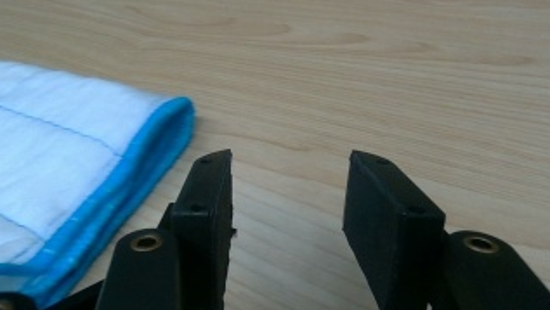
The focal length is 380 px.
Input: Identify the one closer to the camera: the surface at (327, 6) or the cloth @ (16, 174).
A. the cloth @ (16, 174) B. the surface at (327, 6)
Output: A.
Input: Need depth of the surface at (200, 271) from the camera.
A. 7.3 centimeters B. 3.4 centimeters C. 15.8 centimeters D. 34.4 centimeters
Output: A.
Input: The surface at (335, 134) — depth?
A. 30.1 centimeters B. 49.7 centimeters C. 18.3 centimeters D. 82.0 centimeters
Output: C.
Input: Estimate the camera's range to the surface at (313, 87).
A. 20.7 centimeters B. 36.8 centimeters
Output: A.
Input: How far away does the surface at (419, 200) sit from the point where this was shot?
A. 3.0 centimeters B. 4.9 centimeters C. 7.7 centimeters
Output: C.
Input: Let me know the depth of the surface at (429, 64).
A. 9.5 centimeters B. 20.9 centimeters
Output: B.
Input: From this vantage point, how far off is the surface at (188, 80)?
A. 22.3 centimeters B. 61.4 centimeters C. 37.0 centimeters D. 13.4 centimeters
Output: A.
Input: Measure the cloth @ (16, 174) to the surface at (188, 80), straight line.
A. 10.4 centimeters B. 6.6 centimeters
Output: A.
